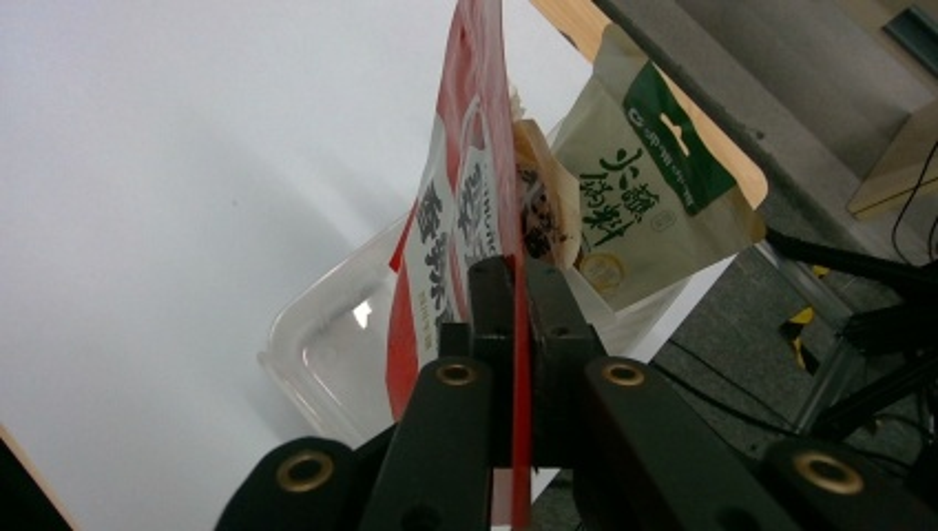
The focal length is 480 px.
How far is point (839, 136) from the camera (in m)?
1.433
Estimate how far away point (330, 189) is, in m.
0.343
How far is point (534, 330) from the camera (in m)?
0.081
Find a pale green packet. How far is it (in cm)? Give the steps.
Pixel: (669, 217)
Endpoints: (582, 91), (685, 275)
Size in the image = sqrt((685 - 582)**2 + (275 - 91)**2) = 211 px
Real size ~ 12.3 cm
Depth = focal length * real size / size in the image = 480 * 12.3 / 211 = 28.0 cm
